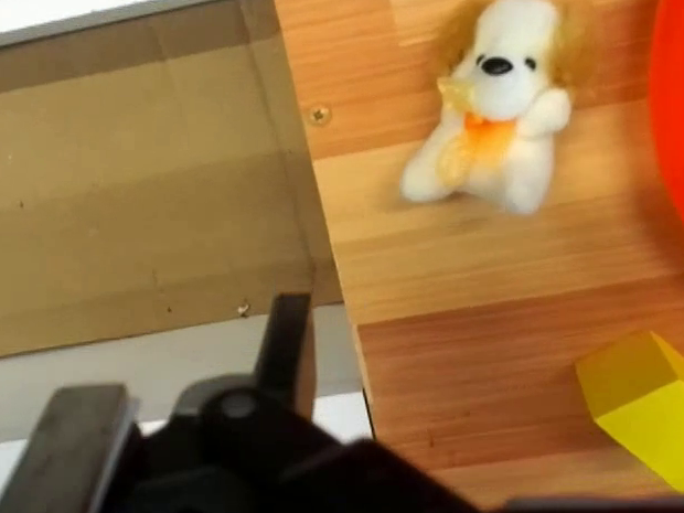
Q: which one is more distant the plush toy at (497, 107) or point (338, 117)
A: Point (338, 117)
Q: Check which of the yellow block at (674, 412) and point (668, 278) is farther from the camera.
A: Point (668, 278)
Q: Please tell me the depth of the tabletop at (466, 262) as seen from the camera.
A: 27.3 cm
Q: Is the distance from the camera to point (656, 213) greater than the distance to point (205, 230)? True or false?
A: False
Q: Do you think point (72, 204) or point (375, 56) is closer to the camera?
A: Point (375, 56)
